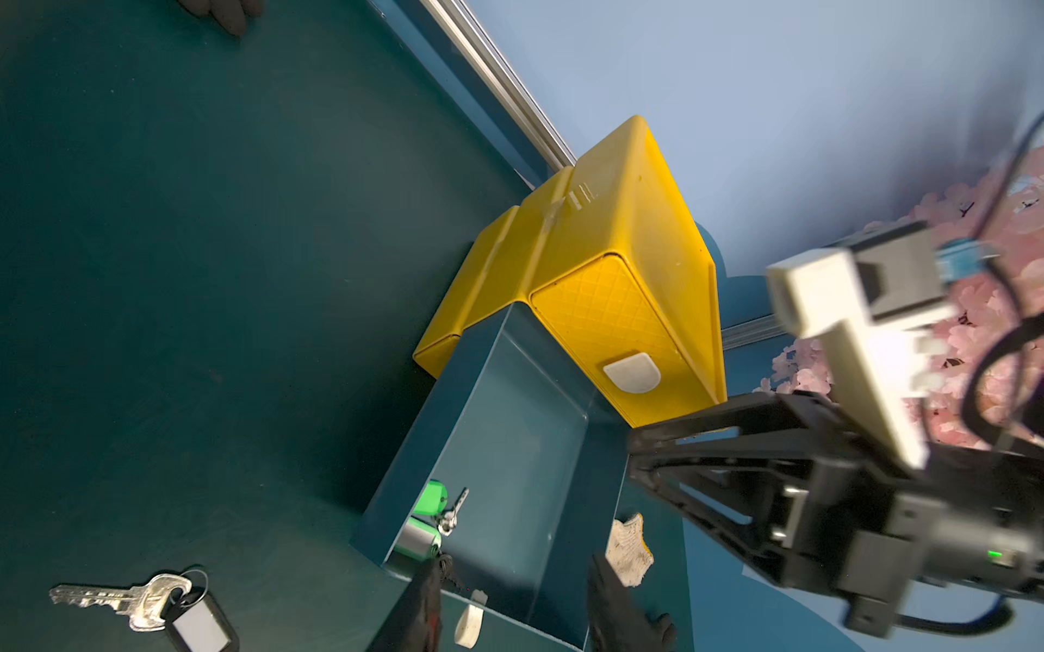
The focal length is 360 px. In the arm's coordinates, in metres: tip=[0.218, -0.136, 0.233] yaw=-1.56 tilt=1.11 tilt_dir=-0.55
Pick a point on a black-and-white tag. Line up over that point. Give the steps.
Black-and-white tag: at (202, 627)
Where the gripper would land: (266, 526)
Error right in the picture ≈ -0.022 m
Error up in the picture ≈ -0.048 m
Picture right, in the arm's axes = (cos(yaw), sin(yaw)) = (cos(-1.56), sin(-1.56)) = (0.011, -1.000)
Picture up, in the arm's axes = (-sin(yaw), cos(yaw)) = (1.000, 0.011)
Move = error right * picture right + error up * picture up = -0.022 * (0.011, -1.000) + (-0.048) * (1.000, 0.011) = (-0.048, 0.021) m
Target = tip + move = (0.218, -0.136) + (-0.048, 0.021) = (0.170, -0.115) m
Distance to move = sqrt((-0.048)^2 + 0.021^2) = 0.052 m
Already lined up (within 0.02 m)? 0.052 >= 0.02, so no
